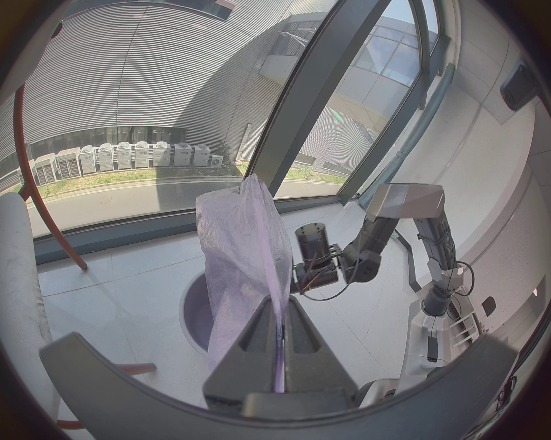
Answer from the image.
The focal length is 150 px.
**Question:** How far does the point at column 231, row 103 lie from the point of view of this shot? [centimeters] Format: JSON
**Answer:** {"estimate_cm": 42.3}

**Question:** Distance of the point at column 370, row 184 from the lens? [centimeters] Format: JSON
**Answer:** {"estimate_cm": 216.6}

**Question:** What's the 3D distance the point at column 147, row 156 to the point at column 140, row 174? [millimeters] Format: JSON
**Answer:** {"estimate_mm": 72}

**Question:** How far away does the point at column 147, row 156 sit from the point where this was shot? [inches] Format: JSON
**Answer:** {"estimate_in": 14.9}

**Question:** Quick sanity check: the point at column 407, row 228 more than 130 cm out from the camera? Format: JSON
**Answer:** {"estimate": true}

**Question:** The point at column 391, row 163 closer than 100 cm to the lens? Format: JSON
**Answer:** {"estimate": false}

